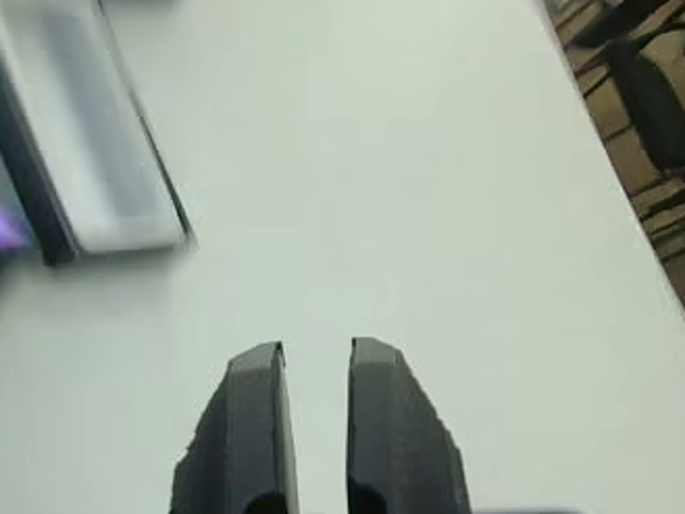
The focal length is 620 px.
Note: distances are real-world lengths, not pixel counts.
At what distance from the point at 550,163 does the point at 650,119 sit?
6.672 feet

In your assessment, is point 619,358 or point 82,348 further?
point 619,358

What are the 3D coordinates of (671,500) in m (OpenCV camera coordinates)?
(0.238, 0.174, 0.426)

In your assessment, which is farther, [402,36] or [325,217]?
[402,36]

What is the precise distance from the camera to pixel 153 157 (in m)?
0.241

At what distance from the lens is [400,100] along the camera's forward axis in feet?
1.414

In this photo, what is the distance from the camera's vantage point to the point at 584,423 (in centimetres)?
39.9

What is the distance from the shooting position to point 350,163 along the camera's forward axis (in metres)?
0.362

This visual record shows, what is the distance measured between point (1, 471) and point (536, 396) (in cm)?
30.4

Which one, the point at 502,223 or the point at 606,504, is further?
the point at 502,223

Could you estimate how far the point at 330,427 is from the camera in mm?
261

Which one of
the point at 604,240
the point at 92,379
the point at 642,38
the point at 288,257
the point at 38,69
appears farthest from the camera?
the point at 642,38

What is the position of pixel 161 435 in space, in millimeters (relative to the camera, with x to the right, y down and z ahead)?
(-64, 63, 210)

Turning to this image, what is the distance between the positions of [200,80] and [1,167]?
116 millimetres

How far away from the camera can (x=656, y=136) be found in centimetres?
232.4

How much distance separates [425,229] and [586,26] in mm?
2467

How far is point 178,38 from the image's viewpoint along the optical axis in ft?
1.029

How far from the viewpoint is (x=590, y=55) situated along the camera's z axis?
8.495ft

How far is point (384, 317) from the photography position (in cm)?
32.0

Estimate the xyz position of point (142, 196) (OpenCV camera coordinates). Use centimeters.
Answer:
(-7.3, -2.2, 23.4)

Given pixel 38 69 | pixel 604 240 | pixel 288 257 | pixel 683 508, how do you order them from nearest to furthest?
pixel 38 69 → pixel 288 257 → pixel 683 508 → pixel 604 240

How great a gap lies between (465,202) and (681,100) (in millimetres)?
2660

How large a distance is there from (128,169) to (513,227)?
29.8 centimetres
